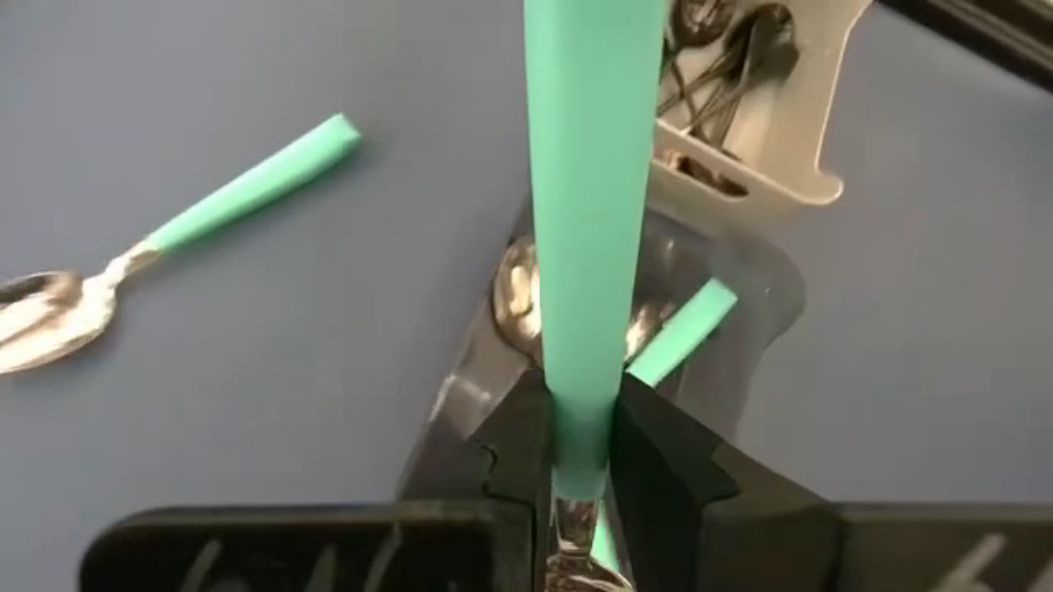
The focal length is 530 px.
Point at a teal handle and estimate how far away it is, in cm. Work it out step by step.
Position in the image: (305, 158)
Endpoints: (161, 250), (352, 128)
Apparent size = √((352 − 161)² + (250 − 128)²) = 227 px
True size ≈ 10.8 cm
Depth = focal length × true size / apparent size = 530 × 10.8 / 227 = 25.2 cm
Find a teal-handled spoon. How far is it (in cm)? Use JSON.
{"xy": [56, 306], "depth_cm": 22.9}
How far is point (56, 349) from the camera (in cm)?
22.3
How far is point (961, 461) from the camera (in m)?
0.346
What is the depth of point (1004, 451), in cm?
35.7
